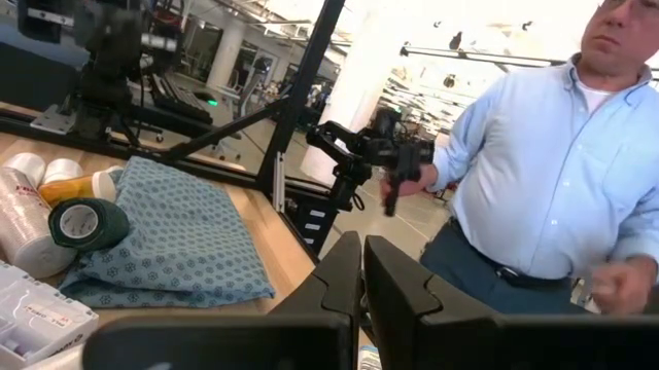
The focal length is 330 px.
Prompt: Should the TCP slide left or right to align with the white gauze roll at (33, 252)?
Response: I'm going with left.

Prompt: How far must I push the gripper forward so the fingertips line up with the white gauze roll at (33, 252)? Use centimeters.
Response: Still 16.6 cm.

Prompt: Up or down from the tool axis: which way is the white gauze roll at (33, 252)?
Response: Move down.

